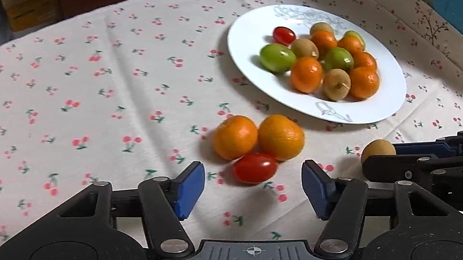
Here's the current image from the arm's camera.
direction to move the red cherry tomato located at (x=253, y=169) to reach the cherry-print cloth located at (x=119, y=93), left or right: left
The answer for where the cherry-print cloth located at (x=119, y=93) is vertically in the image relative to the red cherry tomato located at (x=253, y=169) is up.
